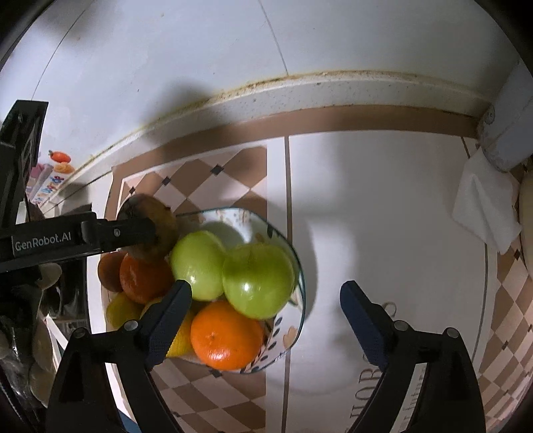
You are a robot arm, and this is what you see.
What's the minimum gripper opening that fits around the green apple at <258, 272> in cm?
I'd put it at 5.0cm.
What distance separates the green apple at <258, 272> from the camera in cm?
That's 13.1cm.
